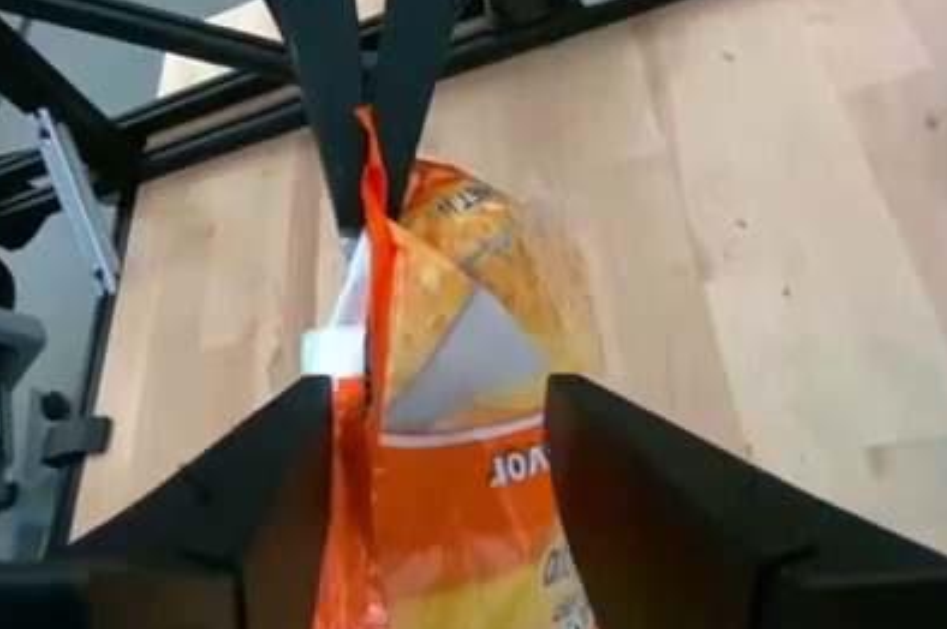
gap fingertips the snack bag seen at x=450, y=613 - 1.1 inches
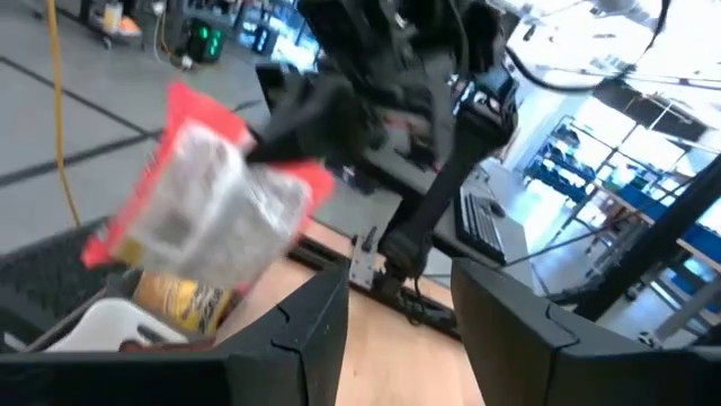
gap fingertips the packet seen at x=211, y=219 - 5.9 inches
